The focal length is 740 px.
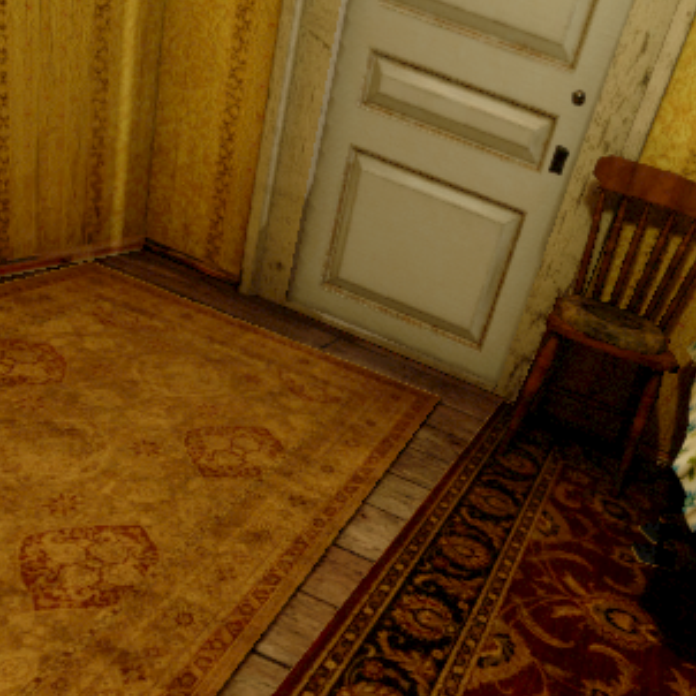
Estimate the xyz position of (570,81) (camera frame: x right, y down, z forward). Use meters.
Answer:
(0.88, -0.99, 2.98)

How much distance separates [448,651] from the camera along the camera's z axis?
5.62ft

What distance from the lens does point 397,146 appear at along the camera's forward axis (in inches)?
131

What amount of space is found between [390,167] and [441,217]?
12.0 inches

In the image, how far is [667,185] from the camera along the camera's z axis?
8.89 feet

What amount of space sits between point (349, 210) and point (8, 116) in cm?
129

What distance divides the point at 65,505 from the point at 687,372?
93.4 inches

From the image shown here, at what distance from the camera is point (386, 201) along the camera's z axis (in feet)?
11.2

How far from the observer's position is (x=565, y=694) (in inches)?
64.6

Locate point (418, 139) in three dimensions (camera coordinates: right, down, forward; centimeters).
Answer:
(33, -83, 329)

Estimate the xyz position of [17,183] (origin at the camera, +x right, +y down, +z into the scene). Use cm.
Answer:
(-119, -56, 317)

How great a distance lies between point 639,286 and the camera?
2.80 metres

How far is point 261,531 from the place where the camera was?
2016 millimetres

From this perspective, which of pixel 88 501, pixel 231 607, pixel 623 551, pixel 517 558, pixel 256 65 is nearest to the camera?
pixel 231 607

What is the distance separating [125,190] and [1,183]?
0.68 m

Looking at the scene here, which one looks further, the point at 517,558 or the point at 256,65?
the point at 256,65

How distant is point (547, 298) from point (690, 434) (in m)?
1.35

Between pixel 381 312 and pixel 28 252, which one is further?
pixel 381 312

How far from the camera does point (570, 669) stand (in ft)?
5.67

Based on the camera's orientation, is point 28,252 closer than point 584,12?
No

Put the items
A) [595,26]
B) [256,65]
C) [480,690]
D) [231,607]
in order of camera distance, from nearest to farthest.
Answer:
[480,690]
[231,607]
[595,26]
[256,65]

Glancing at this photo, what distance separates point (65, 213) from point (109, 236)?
297 millimetres

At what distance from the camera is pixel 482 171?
10.5 ft
